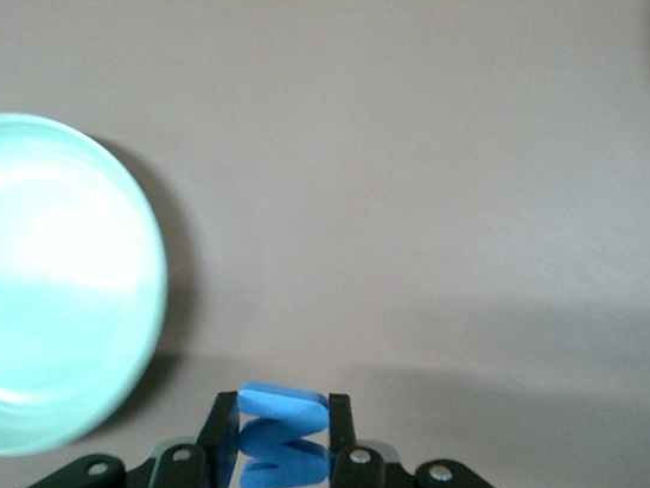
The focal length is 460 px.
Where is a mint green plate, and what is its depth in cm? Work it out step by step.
Position in the image: (48, 270)
Opposite edges: (47, 120), (47, 449)
Apparent size = 449 − 120 = 329 px
Real size ≈ 19.0 cm
Depth = focal length × real size ÷ apparent size = 460 × 19.0 ÷ 329 = 26.6 cm
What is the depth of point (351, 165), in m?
0.28
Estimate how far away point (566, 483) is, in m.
0.25
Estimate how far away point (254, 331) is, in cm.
27.6
